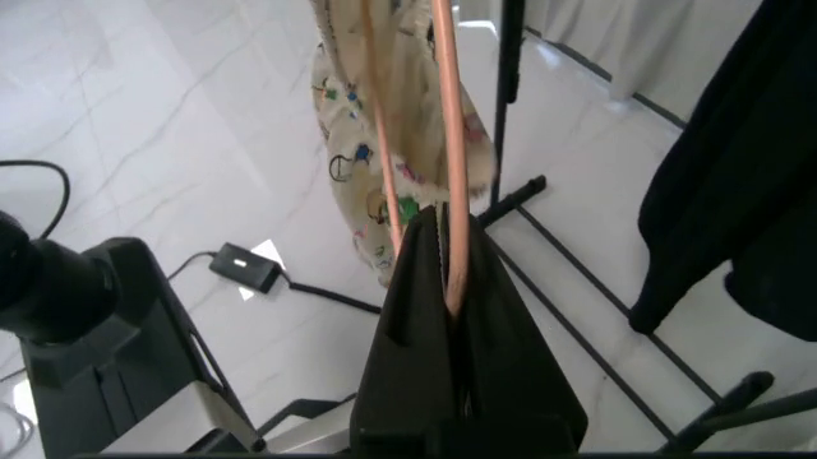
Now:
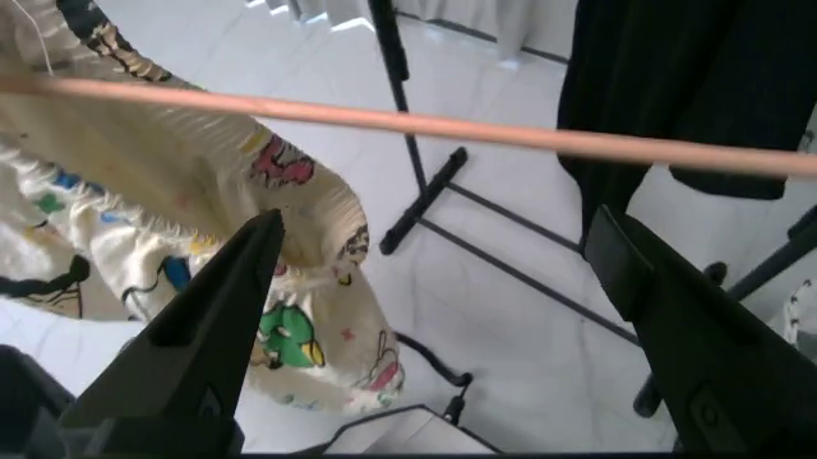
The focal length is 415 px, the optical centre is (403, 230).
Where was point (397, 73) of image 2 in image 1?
[506, 93]
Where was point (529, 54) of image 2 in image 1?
[639, 102]
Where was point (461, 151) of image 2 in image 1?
[541, 179]
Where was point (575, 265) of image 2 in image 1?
[618, 325]
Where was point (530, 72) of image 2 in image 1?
[636, 121]
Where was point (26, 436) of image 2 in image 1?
[147, 317]
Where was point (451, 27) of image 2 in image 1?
[571, 54]
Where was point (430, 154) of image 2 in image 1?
[512, 173]
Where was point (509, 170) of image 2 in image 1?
[583, 212]
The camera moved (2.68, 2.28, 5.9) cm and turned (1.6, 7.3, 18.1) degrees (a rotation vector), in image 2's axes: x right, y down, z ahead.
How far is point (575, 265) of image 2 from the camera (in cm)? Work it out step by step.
Same point in image 1: (618, 325)
Lens distortion: small
Corrected for the turn = (618, 325) rotated by (-1.6, -7.3, -18.1) degrees = (575, 271)
Disparity in y = 271 − 265 = 6 px, too small to triangulate
Depth ≈ 104.1 cm
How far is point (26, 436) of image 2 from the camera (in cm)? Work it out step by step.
Same point in image 1: (147, 317)
Lens distortion: small
Corrected for the turn = (147, 317) rotated by (-1.6, -7.3, -18.1) degrees = (113, 429)
Disparity in x = 113 − 26 = 87 px
Pixels from centre = 113 − 403 = -290 px
Depth = (focal length × move right − pixels from centre × move ahead) ÷ disparity = (415 × 2.68 − (-290) × 5.9) ÷ 87 = (1112.2 − (-1711)) ÷ 87 = 2823.2 ÷ 87 = 32.5 cm
